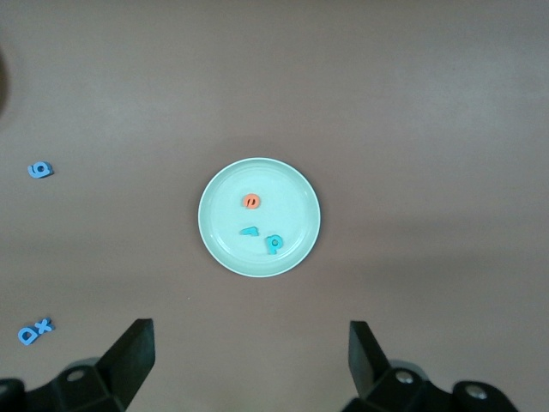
The width across the green plate works out to 200 mm.
In this image, the depth of the green plate is roughly 566 mm.
